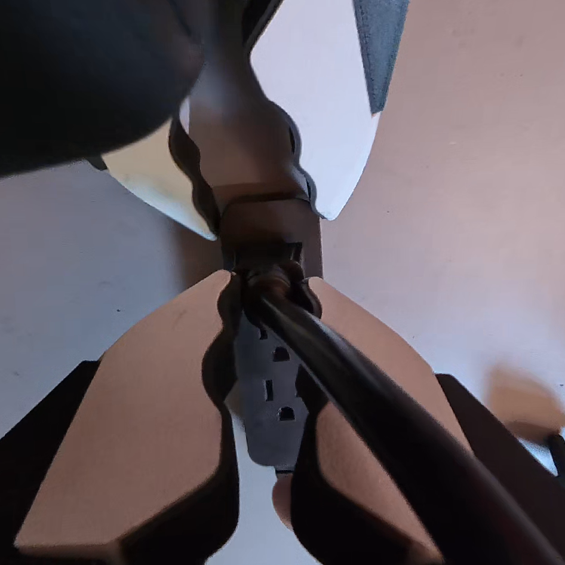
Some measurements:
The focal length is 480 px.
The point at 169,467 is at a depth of 7.2 cm.
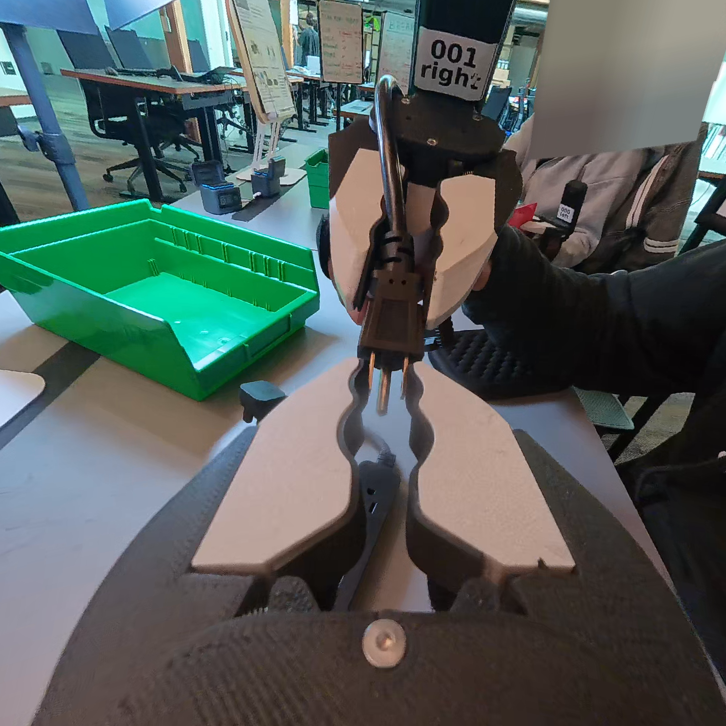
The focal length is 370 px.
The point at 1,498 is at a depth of 29.2 cm.
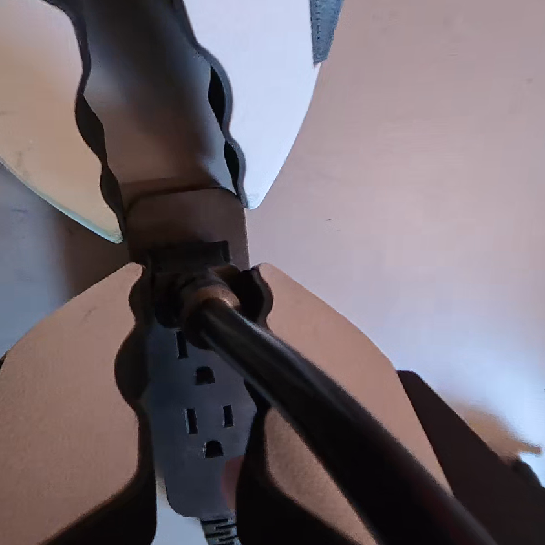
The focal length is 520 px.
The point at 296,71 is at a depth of 13.2 cm.
